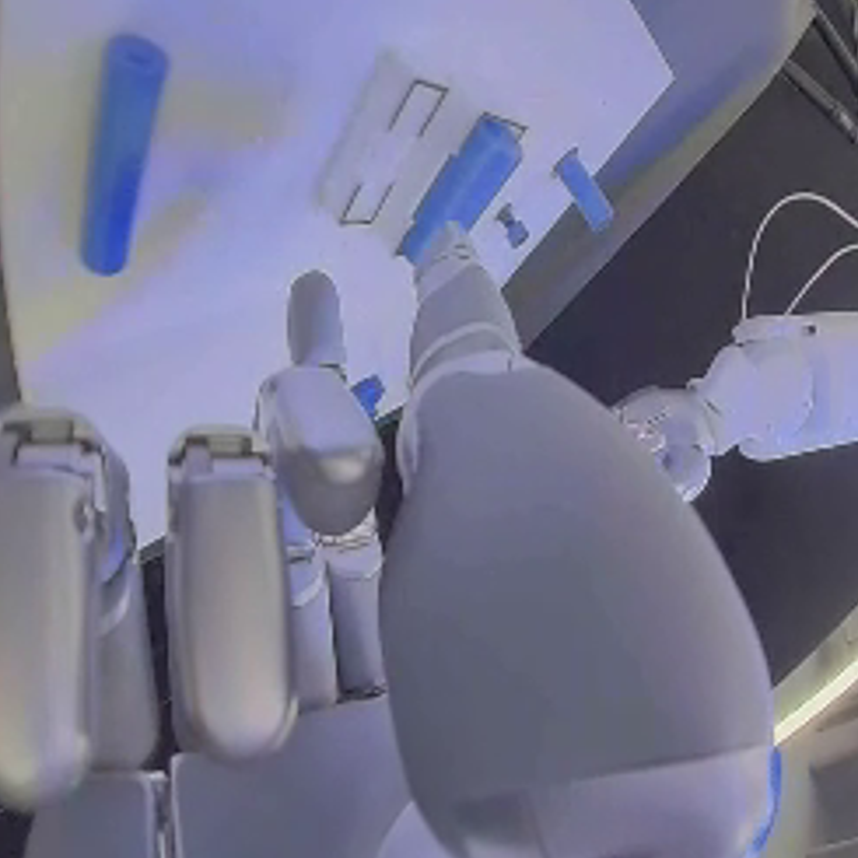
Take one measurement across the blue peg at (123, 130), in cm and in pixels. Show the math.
Real size ≈ 4.9 cm
Endpoints: (99, 275), (139, 37)
Size in the image = √((139 − 99)² + (275 − 37)²) = 241 px
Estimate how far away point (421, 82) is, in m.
0.136
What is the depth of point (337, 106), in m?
0.137
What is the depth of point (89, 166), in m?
0.095
